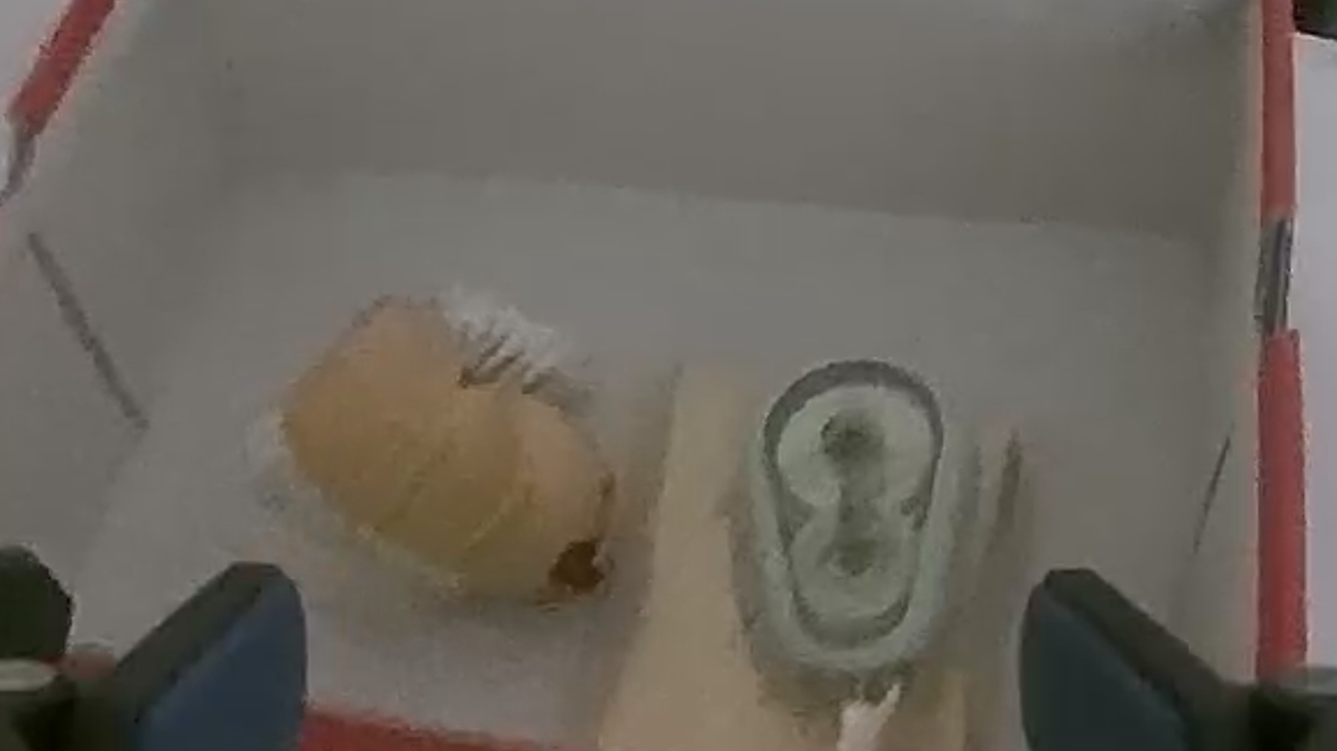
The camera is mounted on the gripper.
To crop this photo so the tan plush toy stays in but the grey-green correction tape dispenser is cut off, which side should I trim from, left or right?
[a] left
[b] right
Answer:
[b] right
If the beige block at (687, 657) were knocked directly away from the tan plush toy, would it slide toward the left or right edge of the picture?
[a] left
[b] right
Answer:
[b] right
